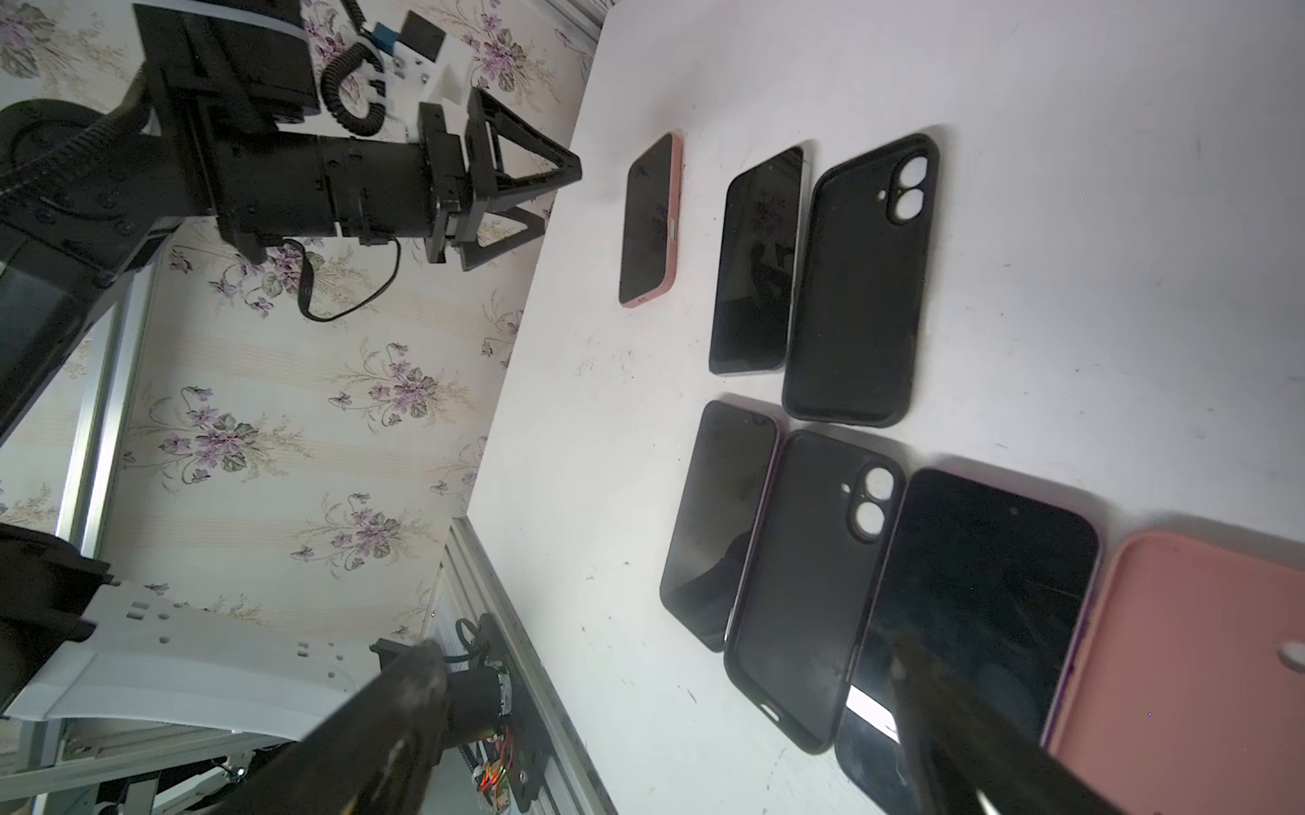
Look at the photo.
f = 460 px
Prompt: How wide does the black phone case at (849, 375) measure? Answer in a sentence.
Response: A grasp on the black phone case at (849, 375) requires a jaw opening of about 0.074 m.

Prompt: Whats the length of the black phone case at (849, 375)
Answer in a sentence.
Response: Based on the photo, the length of the black phone case at (849, 375) is estimated at 0.154 m.

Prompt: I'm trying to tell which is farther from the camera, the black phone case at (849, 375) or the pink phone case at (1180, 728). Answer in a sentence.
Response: Given the black phone case at (849, 375) and the pink phone case at (1180, 728), the farther one from the lens is the black phone case.

